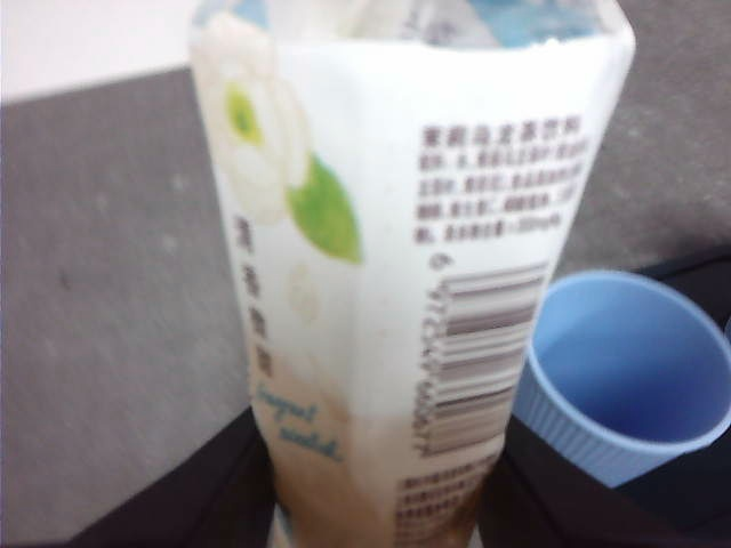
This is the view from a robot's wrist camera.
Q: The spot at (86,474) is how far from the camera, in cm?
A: I'd say 29.5 cm.
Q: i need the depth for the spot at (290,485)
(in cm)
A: Depth: 9.3 cm.
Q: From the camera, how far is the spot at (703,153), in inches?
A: 18.5 in from the camera.
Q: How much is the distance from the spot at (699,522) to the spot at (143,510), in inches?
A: Roughly 11.7 in in a straight line.
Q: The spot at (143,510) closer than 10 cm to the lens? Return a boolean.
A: True
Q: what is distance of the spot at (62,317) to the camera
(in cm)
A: Estimated at 36.3 cm.
